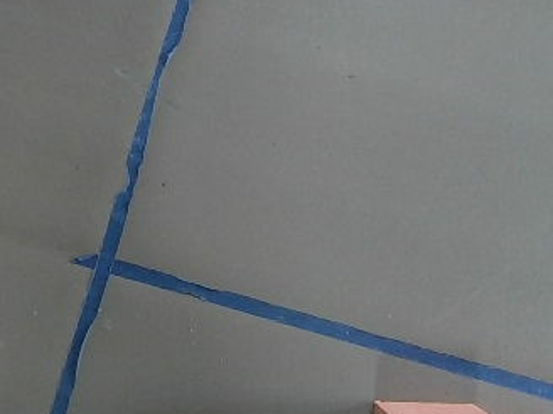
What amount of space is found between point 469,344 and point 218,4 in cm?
26.0

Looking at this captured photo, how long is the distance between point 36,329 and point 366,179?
0.729 ft

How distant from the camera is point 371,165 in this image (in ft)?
1.603

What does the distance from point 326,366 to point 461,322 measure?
0.087 meters

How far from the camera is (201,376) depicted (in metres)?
0.476

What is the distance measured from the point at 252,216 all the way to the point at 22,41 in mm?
180

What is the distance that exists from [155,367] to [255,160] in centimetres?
14.0

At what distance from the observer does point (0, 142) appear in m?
0.467

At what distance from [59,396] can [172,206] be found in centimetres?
13.4

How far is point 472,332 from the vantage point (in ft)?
1.616

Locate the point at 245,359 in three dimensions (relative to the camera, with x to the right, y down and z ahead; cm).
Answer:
(-1.9, 9.2, 47.8)

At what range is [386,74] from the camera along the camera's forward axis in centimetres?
49.1

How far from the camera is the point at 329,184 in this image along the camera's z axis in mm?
486

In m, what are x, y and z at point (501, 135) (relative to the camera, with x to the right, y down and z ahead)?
(0.139, -0.045, 0.497)

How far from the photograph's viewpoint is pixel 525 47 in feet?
1.638

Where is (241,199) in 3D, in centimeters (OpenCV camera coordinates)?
(-2.1, -0.5, 48.1)

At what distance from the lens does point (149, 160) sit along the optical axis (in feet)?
1.560

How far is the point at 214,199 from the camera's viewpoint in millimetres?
479
